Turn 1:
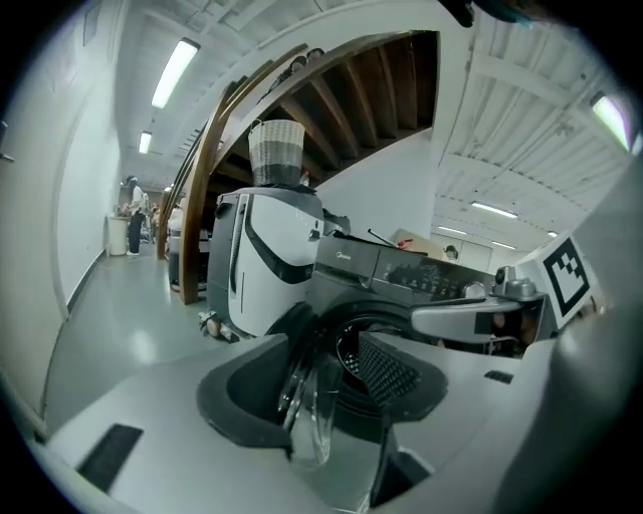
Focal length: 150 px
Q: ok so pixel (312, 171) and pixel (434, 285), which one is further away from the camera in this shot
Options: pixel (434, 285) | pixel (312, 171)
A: pixel (312, 171)
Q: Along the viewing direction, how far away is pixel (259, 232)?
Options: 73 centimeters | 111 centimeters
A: 73 centimeters
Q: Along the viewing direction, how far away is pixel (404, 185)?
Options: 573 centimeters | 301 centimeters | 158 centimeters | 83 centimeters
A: 158 centimeters
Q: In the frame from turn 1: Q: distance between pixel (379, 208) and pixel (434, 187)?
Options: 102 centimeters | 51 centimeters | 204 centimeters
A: 102 centimeters
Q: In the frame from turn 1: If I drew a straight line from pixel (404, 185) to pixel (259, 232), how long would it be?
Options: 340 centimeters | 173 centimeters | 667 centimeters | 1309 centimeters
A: 173 centimeters
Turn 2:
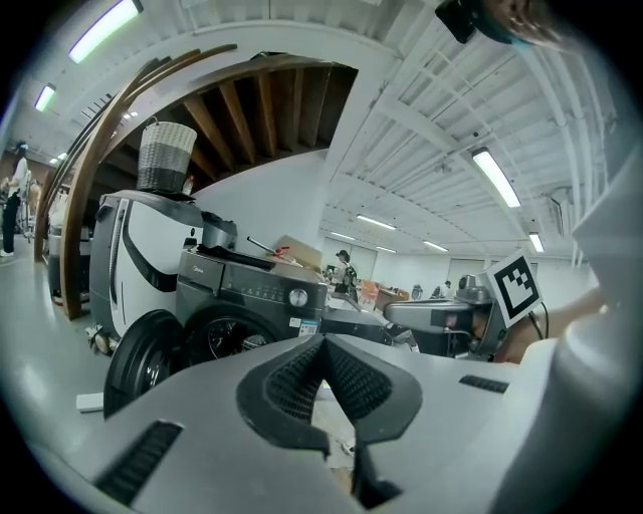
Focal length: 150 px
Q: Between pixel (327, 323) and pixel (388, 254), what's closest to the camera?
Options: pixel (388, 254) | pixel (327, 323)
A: pixel (327, 323)
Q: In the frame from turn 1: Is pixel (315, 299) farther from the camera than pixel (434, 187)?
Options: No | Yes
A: No
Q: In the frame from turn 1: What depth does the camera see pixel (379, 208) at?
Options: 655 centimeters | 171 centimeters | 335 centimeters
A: 171 centimeters
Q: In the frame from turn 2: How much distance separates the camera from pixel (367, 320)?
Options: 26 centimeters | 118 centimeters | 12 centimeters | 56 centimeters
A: 118 centimeters
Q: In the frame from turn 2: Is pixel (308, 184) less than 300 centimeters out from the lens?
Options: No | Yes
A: Yes
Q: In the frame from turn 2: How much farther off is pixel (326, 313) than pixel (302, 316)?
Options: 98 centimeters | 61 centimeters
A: 61 centimeters
